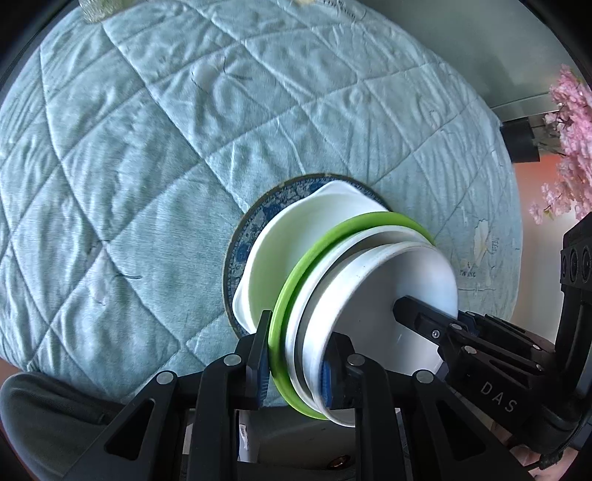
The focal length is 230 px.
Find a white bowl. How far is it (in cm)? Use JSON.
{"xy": [305, 221], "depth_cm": 14.4}
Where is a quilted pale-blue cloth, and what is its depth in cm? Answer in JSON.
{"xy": [144, 125], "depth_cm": 13.3}
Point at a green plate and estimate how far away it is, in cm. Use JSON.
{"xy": [356, 224], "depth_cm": 10.0}
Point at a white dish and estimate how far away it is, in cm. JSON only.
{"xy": [340, 256], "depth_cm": 9.4}
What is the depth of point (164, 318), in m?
0.152
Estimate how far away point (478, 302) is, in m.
0.309
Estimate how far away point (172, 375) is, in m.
0.066
